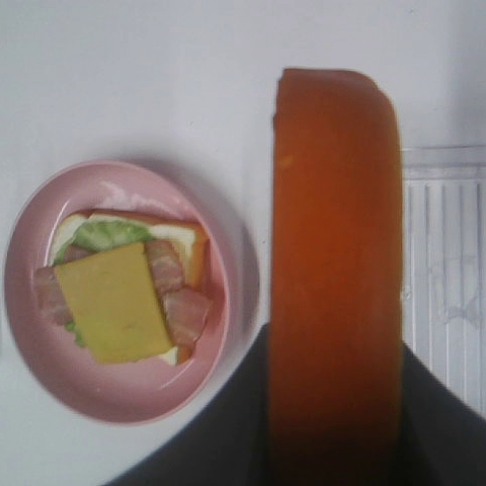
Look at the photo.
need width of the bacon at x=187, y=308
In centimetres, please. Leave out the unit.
3.1
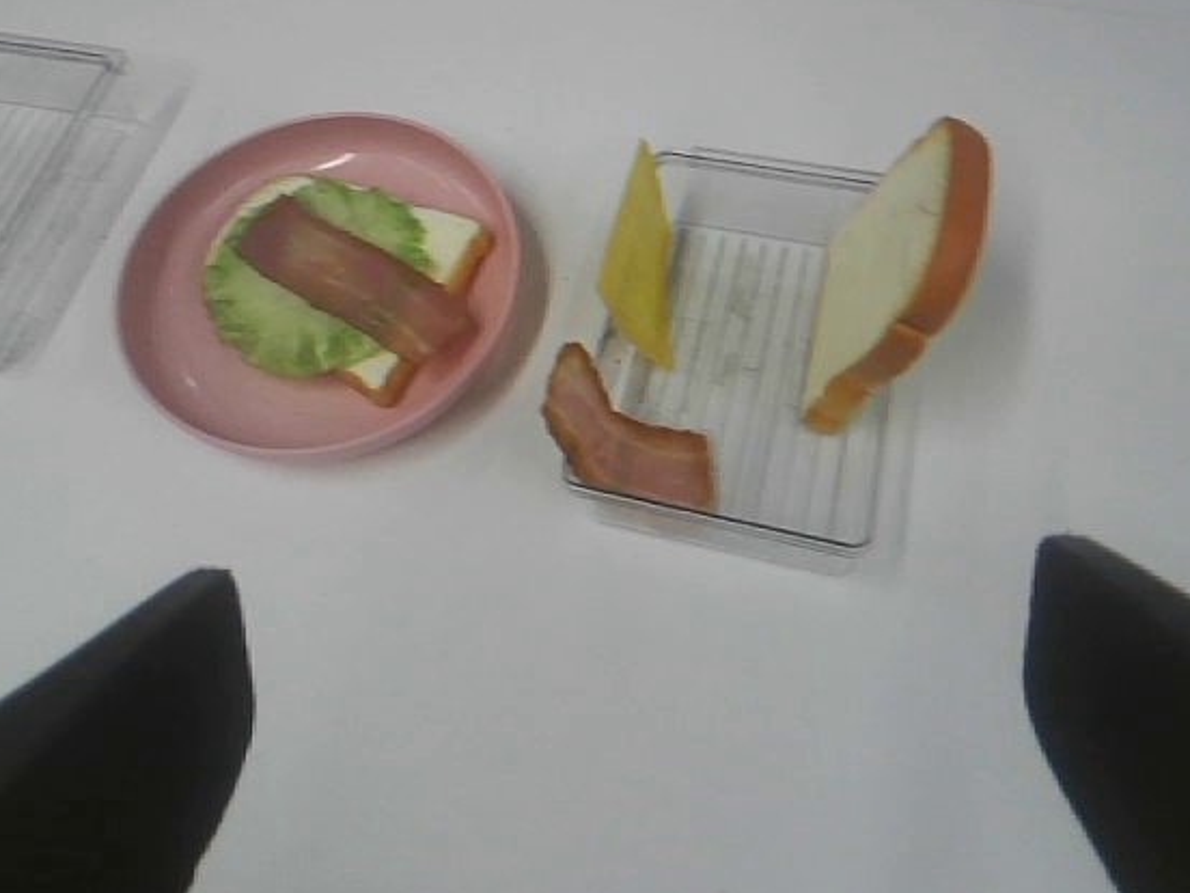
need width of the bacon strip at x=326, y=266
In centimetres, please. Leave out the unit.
4.0
